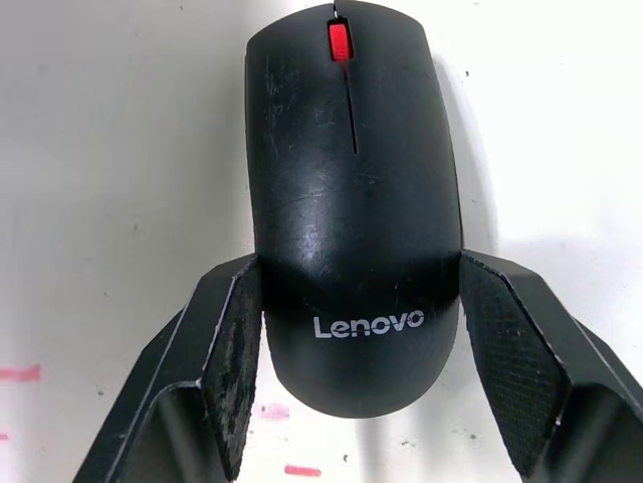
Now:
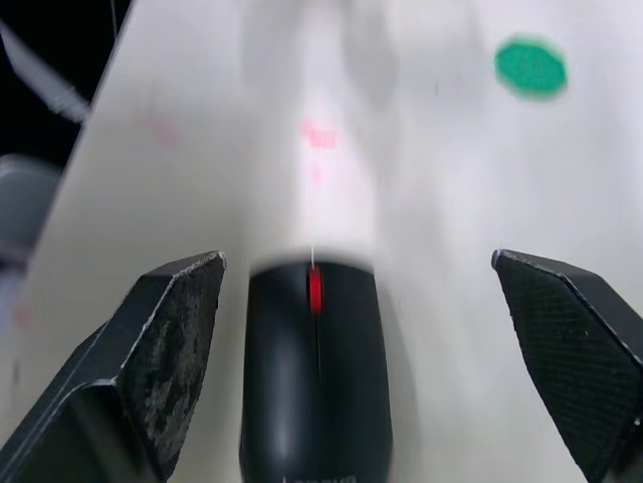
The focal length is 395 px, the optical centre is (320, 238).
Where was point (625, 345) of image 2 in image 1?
on the gripper
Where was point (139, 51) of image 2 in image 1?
out of view
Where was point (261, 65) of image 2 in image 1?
out of view
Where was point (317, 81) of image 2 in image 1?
out of view
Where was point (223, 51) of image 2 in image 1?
out of view
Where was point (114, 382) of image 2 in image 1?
on the gripper
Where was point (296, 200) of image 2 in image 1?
out of view
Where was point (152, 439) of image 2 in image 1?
on the gripper
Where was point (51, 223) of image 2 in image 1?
out of view
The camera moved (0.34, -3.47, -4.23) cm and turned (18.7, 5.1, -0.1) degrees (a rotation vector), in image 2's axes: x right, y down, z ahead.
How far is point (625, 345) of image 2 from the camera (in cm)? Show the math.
Match in image 1: it moves with the camera, so can't triangulate
Depth: about 5.8 cm
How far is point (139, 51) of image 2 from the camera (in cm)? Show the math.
Match in image 1: out of view, so can't triangulate
Depth: about 23.9 cm
